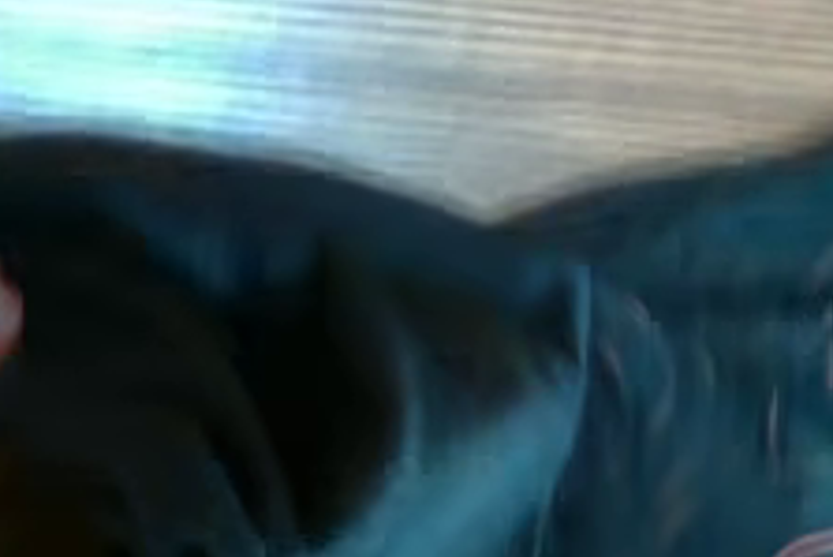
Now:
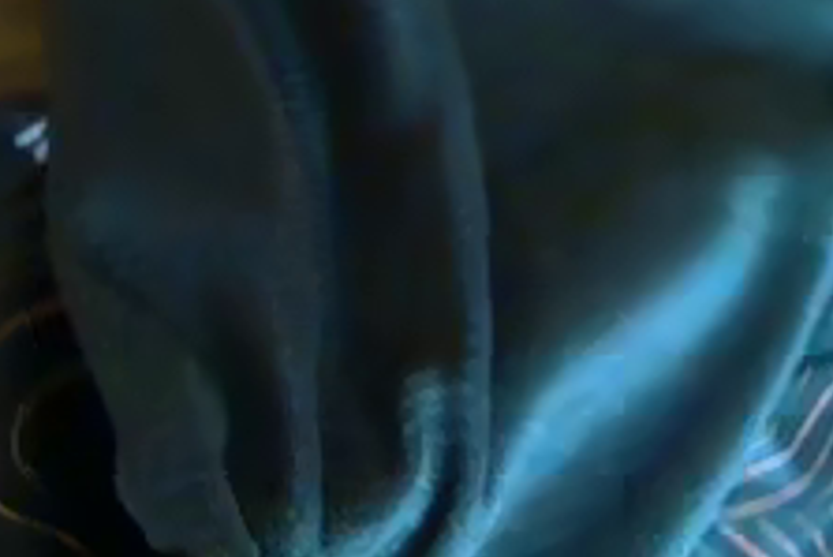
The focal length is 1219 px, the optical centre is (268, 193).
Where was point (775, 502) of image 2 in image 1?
out of view
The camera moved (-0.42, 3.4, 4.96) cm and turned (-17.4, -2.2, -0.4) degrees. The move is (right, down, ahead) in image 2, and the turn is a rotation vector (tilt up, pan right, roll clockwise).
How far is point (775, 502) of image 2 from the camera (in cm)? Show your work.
Match in image 1: out of view, so can't triangulate
Depth: about 33.0 cm
